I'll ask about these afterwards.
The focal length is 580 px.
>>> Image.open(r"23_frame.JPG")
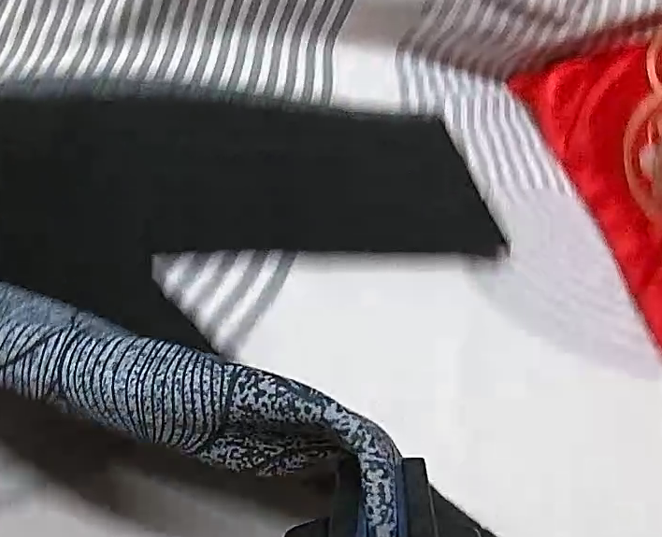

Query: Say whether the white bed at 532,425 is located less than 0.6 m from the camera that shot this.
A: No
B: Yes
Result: B
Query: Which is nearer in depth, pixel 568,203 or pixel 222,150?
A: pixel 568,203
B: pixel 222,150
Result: B
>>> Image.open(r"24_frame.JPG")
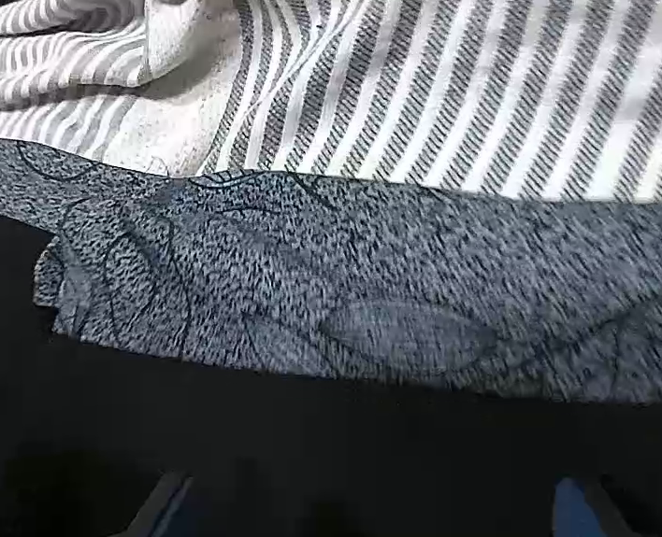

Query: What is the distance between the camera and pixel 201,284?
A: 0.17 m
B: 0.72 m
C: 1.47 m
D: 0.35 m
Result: A
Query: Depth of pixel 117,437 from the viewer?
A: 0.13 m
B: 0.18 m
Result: B
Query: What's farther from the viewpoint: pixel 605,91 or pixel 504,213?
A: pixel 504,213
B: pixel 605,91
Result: B
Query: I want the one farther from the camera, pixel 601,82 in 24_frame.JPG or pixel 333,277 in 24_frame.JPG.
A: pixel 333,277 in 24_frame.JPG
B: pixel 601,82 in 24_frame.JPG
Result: B
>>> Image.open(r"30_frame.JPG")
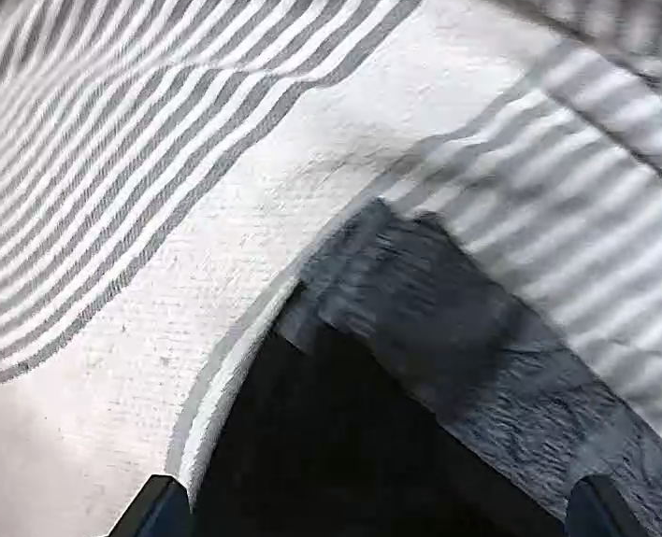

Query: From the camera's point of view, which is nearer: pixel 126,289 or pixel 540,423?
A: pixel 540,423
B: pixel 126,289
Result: A
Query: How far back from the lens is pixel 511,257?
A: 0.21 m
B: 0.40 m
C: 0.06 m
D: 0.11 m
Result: A
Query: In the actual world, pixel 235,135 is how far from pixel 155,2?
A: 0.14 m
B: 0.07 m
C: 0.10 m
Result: C
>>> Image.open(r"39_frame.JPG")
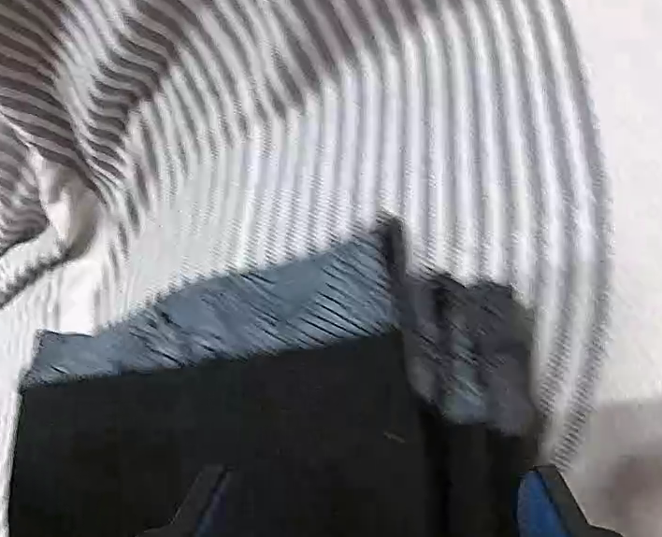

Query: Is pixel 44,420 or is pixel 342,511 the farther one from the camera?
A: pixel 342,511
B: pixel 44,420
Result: B
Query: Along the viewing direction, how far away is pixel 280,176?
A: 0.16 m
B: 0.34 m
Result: B
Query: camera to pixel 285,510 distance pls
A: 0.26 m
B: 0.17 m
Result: B
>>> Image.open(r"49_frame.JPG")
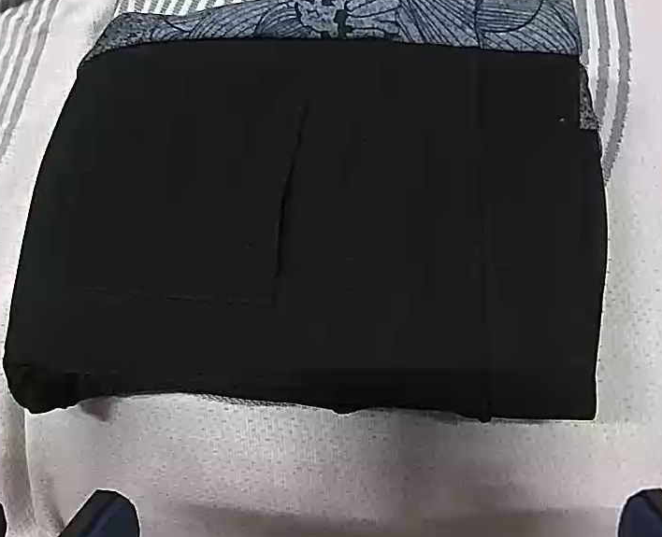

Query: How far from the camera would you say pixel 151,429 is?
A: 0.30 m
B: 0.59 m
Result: A
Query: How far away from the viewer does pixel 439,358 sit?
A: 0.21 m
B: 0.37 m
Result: A
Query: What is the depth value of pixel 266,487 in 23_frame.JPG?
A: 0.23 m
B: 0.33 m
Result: A
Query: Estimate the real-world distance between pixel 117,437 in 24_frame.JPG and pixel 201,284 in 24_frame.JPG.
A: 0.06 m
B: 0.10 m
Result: A
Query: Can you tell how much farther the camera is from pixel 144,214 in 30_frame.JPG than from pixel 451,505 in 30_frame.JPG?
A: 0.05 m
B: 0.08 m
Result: B
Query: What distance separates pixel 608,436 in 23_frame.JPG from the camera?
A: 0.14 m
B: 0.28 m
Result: B
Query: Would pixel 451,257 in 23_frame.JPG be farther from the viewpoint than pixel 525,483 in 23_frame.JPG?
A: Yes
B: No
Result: A
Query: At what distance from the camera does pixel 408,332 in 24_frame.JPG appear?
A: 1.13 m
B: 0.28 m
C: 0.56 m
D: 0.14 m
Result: D
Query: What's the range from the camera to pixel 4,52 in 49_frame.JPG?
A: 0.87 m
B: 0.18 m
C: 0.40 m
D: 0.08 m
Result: C
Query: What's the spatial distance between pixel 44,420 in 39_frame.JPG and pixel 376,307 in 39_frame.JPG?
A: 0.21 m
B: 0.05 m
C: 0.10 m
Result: A
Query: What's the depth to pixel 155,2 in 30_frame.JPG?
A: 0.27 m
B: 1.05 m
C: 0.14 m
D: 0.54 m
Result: A
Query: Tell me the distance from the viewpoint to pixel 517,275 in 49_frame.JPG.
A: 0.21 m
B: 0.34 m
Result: A
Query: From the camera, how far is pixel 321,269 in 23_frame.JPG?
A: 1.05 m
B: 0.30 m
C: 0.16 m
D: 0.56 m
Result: B
